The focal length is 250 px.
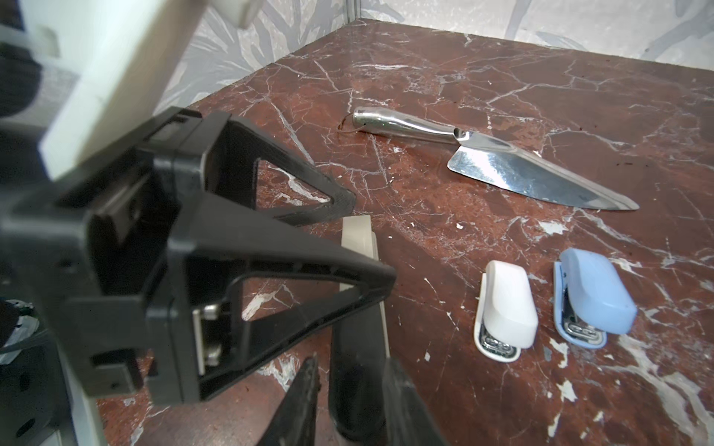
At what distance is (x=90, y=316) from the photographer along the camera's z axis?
0.06 metres

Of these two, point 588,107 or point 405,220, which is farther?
point 588,107

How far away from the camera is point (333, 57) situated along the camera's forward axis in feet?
1.65

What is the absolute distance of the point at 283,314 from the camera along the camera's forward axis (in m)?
0.10

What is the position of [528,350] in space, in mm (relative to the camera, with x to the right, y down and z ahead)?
(123, 80, 171)

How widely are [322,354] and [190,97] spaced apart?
1.772 ft

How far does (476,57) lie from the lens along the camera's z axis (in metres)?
0.43

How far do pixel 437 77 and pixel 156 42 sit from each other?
1.403 feet

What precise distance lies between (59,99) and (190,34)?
0.130ft

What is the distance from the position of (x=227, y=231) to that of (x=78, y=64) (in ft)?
0.18

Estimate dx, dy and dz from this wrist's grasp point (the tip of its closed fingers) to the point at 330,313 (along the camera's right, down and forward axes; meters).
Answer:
(-0.006, -0.017, 0.006)

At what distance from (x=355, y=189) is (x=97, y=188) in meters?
0.23

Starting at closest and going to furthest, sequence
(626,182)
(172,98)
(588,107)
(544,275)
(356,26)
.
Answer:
1. (544,275)
2. (626,182)
3. (588,107)
4. (172,98)
5. (356,26)

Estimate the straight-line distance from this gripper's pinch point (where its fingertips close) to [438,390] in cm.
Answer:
10.4

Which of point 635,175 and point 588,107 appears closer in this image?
point 635,175

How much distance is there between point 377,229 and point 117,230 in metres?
0.20

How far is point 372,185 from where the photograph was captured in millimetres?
279

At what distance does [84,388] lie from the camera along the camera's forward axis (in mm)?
75

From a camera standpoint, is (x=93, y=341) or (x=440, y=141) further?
(x=440, y=141)

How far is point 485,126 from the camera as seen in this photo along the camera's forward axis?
319mm

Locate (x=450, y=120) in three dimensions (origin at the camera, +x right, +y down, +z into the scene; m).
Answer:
(0.137, -0.130, 0.334)

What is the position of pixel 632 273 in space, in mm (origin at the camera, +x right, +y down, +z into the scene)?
(220, 35, 194)

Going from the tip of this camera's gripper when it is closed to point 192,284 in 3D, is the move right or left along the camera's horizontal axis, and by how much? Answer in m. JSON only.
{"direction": "left", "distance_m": 0.037}

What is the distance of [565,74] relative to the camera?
36.7cm

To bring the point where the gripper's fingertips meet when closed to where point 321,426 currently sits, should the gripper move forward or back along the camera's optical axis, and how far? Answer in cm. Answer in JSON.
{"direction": "forward", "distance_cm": 6.4}

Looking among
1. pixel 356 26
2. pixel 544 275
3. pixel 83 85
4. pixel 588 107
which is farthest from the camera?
pixel 356 26

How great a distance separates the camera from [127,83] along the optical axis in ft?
0.22
